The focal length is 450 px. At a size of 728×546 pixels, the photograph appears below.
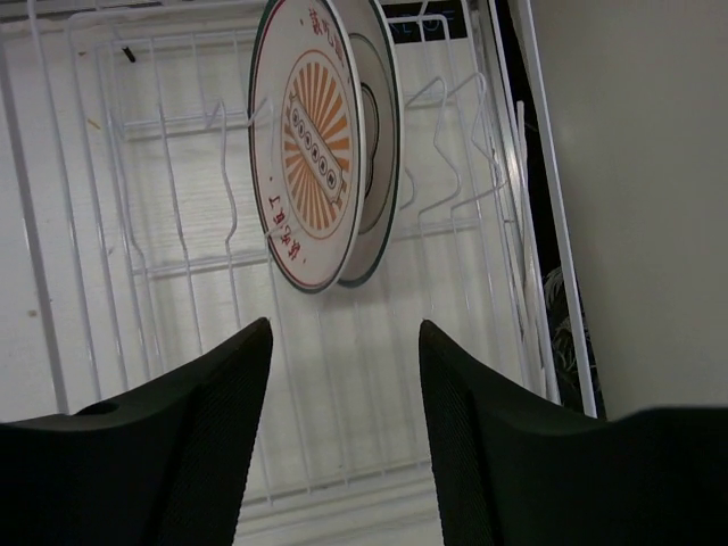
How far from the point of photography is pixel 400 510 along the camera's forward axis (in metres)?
0.378

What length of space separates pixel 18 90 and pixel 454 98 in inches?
13.74

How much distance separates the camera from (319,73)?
0.831 ft

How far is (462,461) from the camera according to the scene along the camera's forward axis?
0.285ft

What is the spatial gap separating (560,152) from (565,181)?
1.06 inches

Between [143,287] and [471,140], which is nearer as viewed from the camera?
[143,287]

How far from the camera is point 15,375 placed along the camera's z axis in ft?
1.110

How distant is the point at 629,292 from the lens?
14.34 inches

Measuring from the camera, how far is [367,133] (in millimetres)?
224

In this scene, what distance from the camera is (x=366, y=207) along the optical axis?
0.784ft

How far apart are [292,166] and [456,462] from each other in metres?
0.252

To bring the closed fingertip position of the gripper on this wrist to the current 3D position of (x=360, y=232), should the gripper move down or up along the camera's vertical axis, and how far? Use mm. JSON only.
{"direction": "up", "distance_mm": 43}

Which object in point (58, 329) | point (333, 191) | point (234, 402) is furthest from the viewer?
point (58, 329)

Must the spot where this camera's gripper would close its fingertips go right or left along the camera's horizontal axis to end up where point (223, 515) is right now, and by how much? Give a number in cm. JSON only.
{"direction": "left", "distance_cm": 2.6}

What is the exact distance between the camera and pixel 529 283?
39.5cm

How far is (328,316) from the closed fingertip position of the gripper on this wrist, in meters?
0.223

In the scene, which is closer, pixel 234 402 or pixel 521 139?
pixel 234 402

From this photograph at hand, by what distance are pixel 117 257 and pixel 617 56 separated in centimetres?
41.2

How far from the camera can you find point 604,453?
42 millimetres

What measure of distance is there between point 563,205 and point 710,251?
15.1 centimetres

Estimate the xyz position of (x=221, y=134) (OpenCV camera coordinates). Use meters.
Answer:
(-0.116, -0.118, 0.360)

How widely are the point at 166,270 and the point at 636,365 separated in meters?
0.395

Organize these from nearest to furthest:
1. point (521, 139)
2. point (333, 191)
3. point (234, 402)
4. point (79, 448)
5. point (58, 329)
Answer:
point (79, 448) < point (234, 402) < point (333, 191) < point (58, 329) < point (521, 139)

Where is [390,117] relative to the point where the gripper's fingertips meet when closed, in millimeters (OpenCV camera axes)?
(18, -92, 56)

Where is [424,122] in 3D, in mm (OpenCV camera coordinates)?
(52, -136, 384)

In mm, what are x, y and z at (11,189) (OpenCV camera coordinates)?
(-271, -70, 339)
